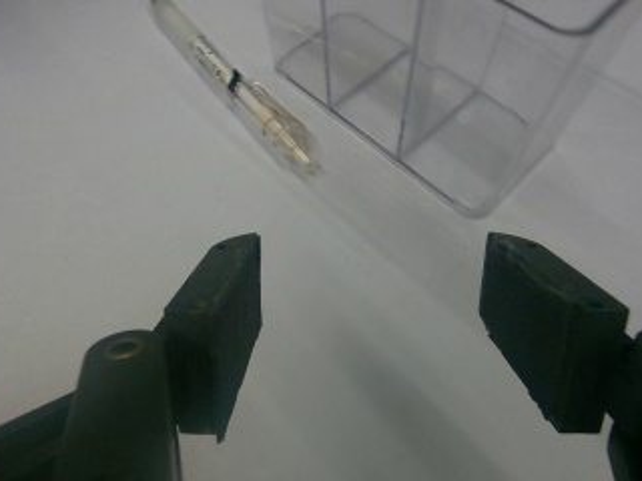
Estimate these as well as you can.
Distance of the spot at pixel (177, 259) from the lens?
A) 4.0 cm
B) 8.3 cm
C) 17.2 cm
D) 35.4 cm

C

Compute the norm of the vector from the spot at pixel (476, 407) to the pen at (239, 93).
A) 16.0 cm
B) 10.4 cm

A

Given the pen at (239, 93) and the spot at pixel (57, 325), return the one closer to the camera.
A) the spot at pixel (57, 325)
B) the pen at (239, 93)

A

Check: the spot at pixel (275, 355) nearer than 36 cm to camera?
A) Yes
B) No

A

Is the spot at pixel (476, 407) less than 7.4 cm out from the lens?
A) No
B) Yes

A

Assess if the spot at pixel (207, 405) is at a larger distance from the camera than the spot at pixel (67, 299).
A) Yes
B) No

B

